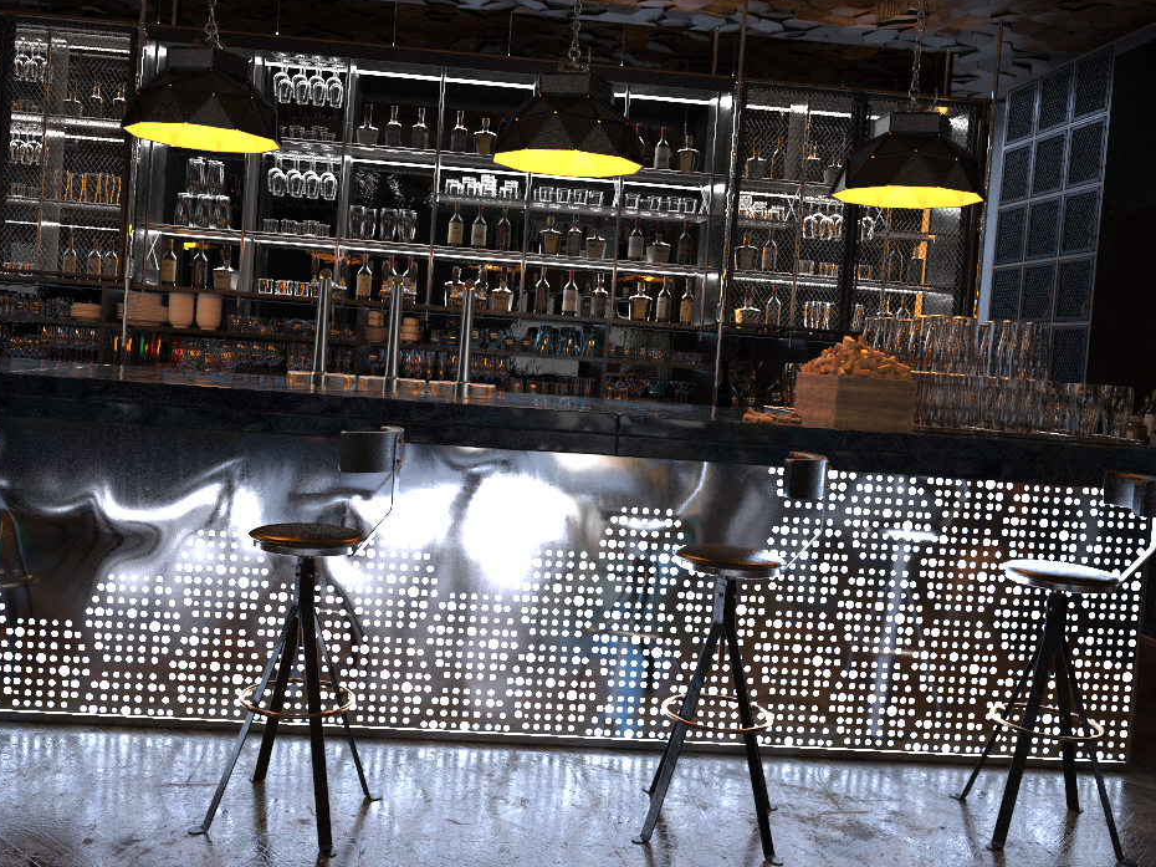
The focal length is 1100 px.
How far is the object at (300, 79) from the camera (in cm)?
664.3
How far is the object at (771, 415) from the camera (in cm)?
395.1
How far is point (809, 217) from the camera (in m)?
7.019
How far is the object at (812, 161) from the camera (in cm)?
697.7
